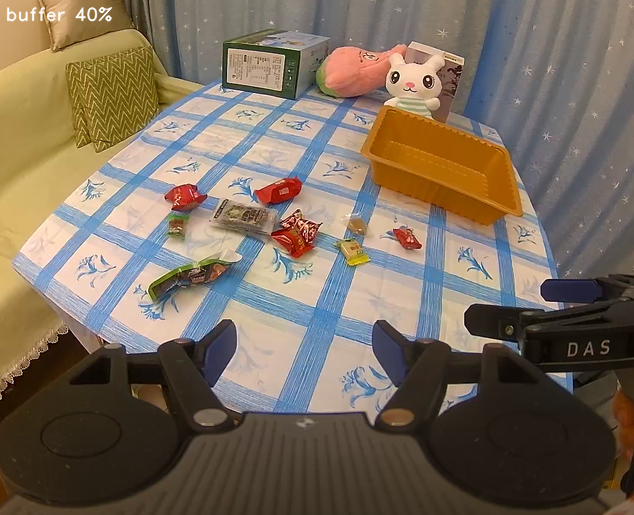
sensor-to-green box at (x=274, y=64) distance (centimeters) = 63.9
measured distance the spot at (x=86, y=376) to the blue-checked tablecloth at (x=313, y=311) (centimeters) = 28.9
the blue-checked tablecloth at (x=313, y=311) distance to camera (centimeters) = 34.8
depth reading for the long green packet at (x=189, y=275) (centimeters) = 32.8
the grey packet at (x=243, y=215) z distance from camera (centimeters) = 40.0
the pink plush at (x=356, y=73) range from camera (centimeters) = 66.4
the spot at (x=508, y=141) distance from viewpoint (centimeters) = 79.5
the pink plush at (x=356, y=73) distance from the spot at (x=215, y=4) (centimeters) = 85.5
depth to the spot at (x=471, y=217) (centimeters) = 48.2
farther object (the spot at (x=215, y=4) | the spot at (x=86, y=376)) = spot at (x=215, y=4)
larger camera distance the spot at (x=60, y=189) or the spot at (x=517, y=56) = spot at (x=60, y=189)
